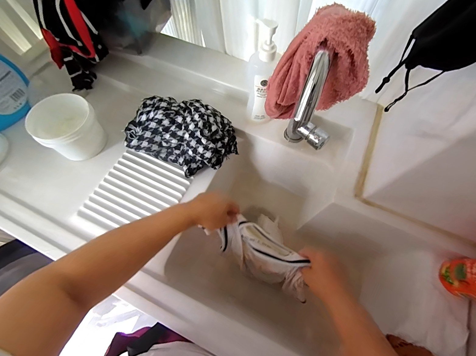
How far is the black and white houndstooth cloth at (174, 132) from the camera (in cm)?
52.6
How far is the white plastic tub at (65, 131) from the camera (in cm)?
50.8
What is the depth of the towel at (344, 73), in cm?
31.2
